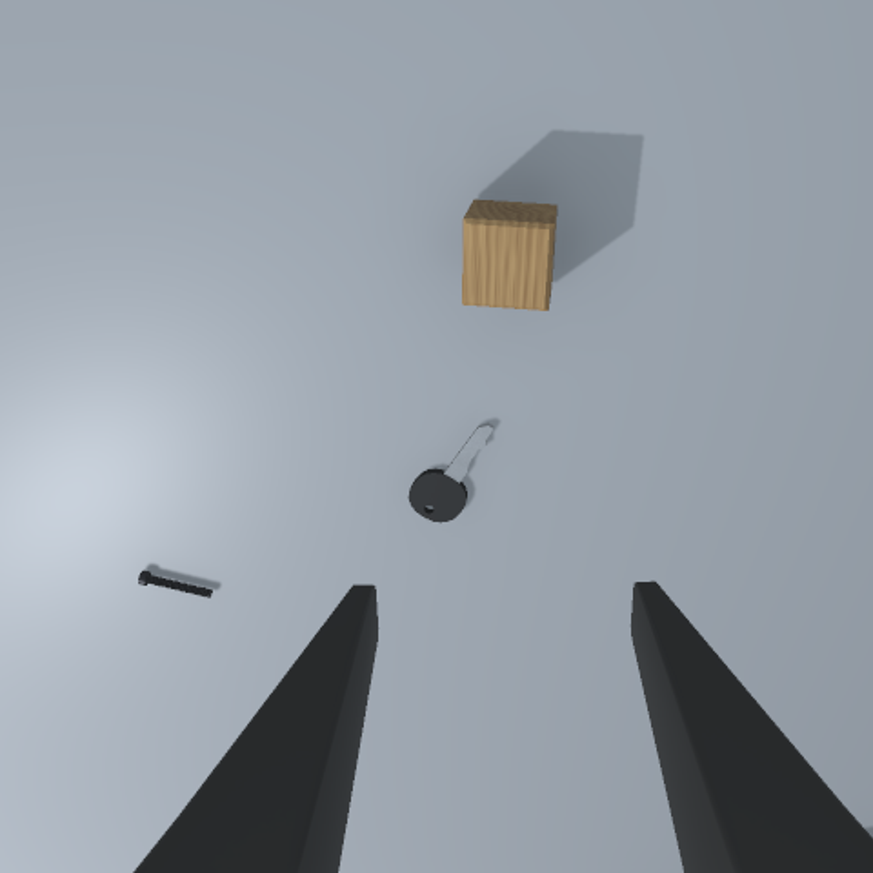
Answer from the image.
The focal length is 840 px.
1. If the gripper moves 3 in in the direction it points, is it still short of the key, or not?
Yes.
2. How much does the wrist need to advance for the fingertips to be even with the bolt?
Approximately 7.4 in.
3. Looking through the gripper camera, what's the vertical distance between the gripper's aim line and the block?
Up 1.3 in.
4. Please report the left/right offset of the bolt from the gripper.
Left 5.5 in.
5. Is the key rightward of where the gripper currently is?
No.
